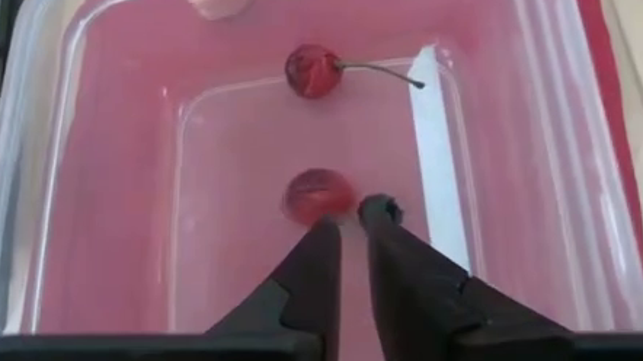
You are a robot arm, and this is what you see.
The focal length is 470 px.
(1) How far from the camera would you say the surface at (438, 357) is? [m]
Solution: Close to 0.066 m.
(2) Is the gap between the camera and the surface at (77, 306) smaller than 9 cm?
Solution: no
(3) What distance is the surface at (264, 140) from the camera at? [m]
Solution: Maybe 0.196 m.
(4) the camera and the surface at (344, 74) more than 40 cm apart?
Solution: no
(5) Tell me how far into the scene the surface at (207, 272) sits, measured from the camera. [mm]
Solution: 190 mm, roughly.
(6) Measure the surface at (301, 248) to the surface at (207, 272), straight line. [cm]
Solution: Around 11.3 cm, point to point.
